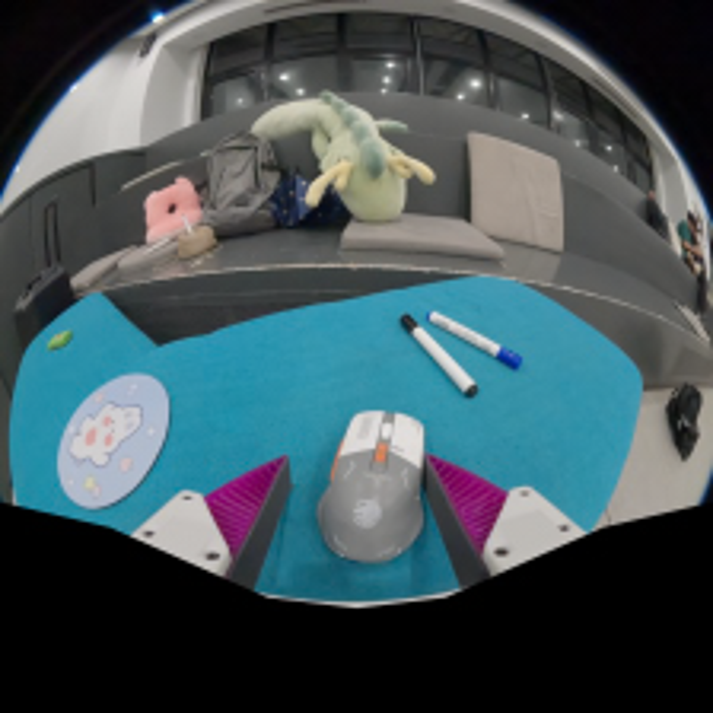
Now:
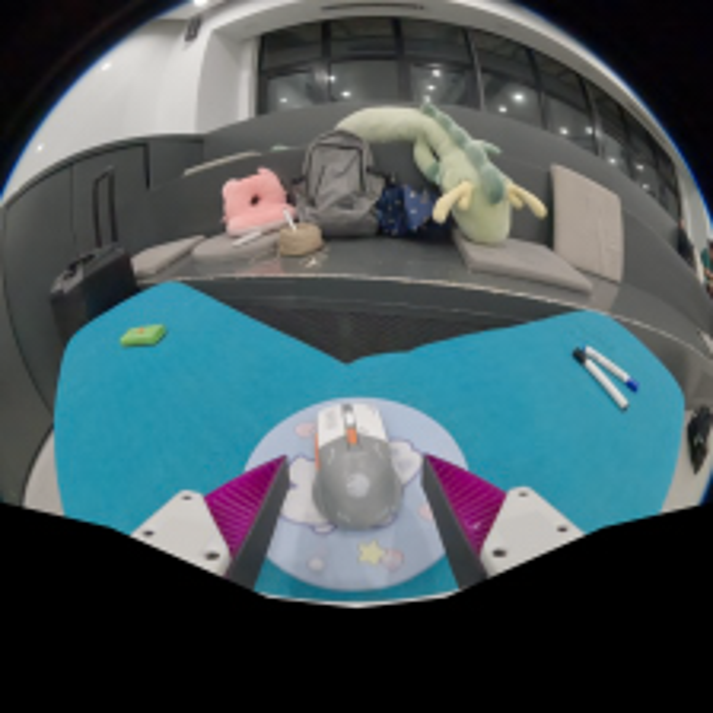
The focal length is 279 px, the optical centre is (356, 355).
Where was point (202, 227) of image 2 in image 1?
[135, 238]
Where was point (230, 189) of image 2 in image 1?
[151, 201]
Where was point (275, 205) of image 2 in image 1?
[189, 211]
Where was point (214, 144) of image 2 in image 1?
[154, 156]
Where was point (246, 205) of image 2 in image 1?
[164, 214]
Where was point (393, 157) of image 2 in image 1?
[294, 150]
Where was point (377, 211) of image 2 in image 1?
[271, 205]
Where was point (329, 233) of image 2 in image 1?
[226, 233]
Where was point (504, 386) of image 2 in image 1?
[268, 361]
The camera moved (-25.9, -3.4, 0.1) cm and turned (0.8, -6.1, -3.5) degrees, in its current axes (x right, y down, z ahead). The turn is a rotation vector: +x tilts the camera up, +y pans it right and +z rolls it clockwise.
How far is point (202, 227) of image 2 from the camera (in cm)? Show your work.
In image 1: (135, 238)
Lens distortion: too large to triangulate
Estimated depth ≈ 120.3 cm
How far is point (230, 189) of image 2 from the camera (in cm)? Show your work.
In image 1: (151, 201)
Lens distortion: too large to triangulate
Estimated depth ≈ 93.6 cm
